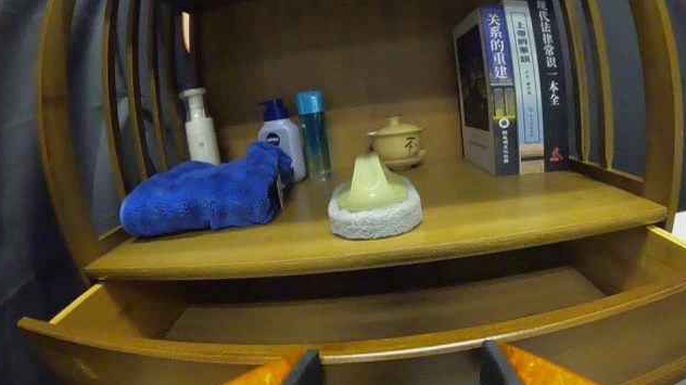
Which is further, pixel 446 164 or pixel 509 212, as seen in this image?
pixel 446 164

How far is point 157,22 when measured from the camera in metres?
0.422

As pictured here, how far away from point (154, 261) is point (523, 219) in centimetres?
31.9

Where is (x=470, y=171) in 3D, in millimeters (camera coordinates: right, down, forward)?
(165, -32, 434)

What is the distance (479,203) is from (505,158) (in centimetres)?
11.8

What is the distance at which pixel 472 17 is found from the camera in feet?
1.204

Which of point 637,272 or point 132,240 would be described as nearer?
point 637,272

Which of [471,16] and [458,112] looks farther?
[458,112]

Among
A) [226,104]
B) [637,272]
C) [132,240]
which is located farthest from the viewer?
[226,104]

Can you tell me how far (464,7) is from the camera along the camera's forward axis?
485mm

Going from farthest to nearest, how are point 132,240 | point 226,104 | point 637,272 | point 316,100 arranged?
point 226,104 > point 316,100 > point 132,240 > point 637,272

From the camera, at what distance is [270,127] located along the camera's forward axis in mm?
513

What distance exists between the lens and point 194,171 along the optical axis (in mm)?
402

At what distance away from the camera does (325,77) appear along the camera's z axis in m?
0.552

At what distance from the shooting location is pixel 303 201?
413mm

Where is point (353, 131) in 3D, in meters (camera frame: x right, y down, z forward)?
(0.015, -0.115, 0.571)

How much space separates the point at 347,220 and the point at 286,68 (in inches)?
15.92

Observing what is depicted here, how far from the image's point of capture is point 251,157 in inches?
15.78

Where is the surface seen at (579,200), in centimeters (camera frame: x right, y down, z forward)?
(21.2, 0.7, 26.5)

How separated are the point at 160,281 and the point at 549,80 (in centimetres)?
53.9

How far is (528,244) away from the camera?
229 millimetres

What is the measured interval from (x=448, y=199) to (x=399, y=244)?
0.368ft

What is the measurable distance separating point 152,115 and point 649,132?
0.593m
